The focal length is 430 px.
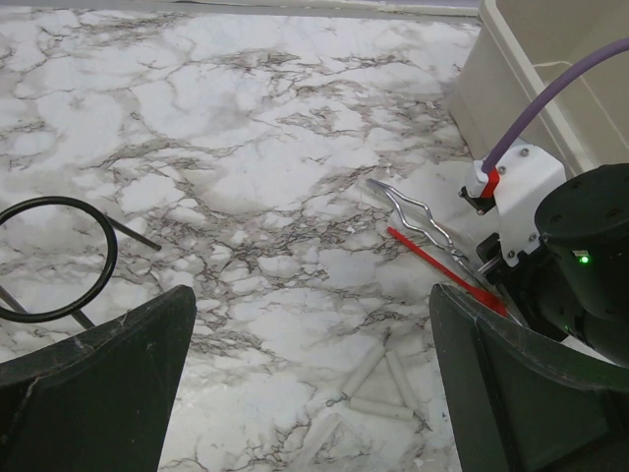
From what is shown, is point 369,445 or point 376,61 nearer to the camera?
point 369,445

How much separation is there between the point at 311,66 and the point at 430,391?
1.280 feet

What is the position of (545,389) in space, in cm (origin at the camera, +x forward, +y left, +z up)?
(7.1, -4.0, -2.7)

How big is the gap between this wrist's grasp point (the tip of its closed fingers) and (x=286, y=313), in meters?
0.252

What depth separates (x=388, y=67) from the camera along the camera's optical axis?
535 mm

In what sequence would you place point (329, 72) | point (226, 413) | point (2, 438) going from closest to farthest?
point (2, 438)
point (226, 413)
point (329, 72)

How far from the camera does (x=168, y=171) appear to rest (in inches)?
17.19

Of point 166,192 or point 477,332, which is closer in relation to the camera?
point 477,332

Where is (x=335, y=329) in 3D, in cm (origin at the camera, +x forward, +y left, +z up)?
(39.4, -2.0, -8.7)

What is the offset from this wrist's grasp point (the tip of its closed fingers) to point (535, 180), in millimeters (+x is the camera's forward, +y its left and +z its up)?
(119, -143, 57)

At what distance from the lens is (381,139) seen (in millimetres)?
488

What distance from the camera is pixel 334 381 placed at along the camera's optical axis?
14.79 inches

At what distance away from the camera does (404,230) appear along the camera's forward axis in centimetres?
44.4

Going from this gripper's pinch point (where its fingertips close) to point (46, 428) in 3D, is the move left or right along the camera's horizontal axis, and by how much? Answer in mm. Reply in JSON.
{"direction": "left", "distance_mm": 44}

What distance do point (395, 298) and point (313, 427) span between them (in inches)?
5.53

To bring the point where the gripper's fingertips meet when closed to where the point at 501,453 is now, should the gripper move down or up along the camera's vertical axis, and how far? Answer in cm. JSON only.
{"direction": "down", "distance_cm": 2.6}

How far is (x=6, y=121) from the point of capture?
17.16 inches

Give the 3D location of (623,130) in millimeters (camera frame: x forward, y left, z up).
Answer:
(481, -364, 125)

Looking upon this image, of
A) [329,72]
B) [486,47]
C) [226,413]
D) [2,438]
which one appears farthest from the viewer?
[329,72]

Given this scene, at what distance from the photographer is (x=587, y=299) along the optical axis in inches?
8.23

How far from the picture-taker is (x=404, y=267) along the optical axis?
428 mm

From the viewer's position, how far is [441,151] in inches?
19.40

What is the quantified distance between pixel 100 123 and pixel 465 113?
1.294 ft

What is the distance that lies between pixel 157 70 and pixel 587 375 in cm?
51.5

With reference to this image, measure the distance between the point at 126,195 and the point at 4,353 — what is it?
166mm

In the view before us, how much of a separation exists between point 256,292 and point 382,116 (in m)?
0.258

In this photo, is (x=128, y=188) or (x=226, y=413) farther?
(x=128, y=188)
